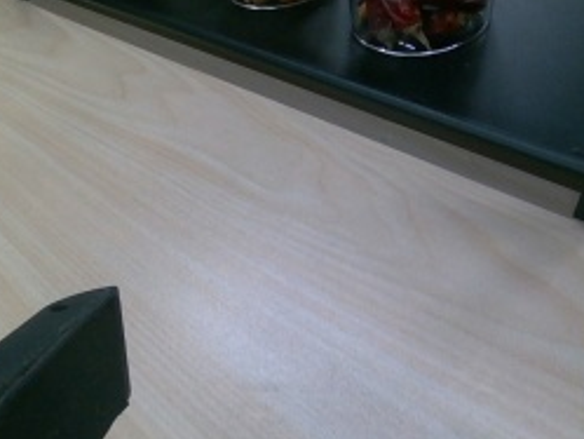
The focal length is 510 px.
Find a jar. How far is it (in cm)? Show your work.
Position in the image: (406, 22)
Endpoints: (352, 24), (489, 24)
Size in the image = 489 - 352 = 137 px
True size ≈ 6.0 cm
Distance = focal length × true size / size in the image = 510 × 6.0 / 137 = 22.3 cm
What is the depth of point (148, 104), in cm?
25.3
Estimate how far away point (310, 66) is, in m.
0.220
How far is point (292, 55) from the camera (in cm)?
24.0
